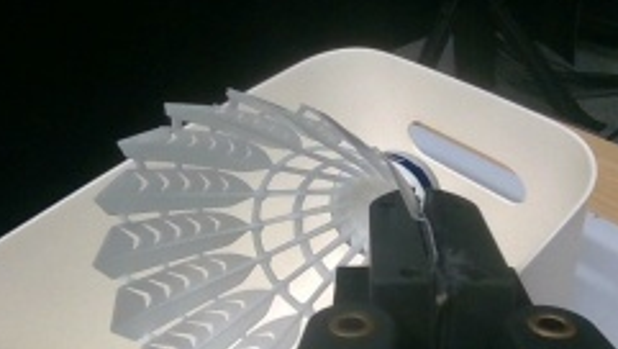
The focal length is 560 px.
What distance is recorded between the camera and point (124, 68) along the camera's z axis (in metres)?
1.167

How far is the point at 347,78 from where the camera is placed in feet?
1.088

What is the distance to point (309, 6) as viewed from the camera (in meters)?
1.331

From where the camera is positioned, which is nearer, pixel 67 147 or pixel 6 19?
pixel 6 19

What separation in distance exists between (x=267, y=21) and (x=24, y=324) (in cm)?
109.3

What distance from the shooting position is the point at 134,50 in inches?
45.74

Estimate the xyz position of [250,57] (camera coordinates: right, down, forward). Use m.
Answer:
(-0.130, -0.264, 1.307)

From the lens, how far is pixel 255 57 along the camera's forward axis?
4.314ft

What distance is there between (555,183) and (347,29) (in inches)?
48.13

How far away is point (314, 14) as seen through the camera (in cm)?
134.5

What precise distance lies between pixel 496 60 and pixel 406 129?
4.337ft

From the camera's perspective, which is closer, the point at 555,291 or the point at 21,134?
the point at 555,291

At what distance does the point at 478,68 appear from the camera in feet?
5.000

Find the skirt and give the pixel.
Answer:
[232, 234]

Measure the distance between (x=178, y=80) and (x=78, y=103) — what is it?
8.05 inches

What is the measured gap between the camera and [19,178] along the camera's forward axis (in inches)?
45.42

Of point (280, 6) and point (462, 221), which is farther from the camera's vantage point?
point (280, 6)

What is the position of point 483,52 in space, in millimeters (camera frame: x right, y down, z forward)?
(476, -331, 1498)

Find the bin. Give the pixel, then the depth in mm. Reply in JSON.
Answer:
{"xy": [537, 132], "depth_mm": 243}
